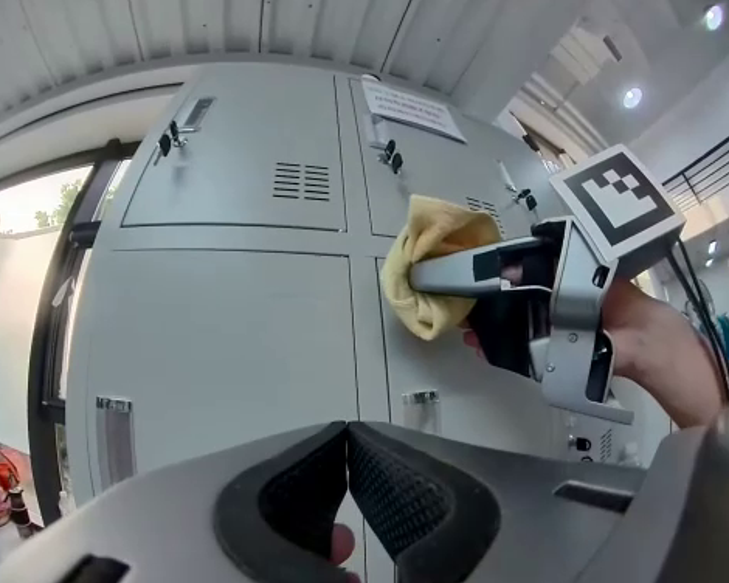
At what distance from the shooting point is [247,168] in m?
0.252

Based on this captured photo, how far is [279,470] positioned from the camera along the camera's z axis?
2.29 inches

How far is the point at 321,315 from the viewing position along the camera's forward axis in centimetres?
21.8

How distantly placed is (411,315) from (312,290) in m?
0.097

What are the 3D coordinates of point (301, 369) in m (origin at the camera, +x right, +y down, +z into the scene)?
(-0.055, 0.069, 0.194)

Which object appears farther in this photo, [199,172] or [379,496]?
[199,172]

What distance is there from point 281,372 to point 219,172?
245 mm

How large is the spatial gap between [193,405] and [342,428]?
15.0 cm

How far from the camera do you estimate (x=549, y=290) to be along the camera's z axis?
5.06 inches

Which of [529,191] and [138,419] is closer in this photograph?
[138,419]

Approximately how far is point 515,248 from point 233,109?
420mm

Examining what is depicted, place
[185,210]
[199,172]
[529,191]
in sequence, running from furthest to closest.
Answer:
[529,191], [199,172], [185,210]

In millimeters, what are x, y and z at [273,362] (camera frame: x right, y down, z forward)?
(-79, 61, 189)

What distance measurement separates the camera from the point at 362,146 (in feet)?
1.073

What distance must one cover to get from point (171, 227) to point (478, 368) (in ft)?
1.237

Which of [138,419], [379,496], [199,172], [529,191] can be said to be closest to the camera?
[379,496]

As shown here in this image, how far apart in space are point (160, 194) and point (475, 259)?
32.6 cm

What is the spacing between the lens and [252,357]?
184mm

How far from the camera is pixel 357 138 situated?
0.331 meters

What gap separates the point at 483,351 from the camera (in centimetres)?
19.6

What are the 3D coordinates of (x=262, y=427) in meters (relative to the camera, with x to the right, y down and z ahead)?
(-0.084, 0.114, 0.166)

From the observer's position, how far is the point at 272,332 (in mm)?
197

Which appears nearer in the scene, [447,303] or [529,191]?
[447,303]
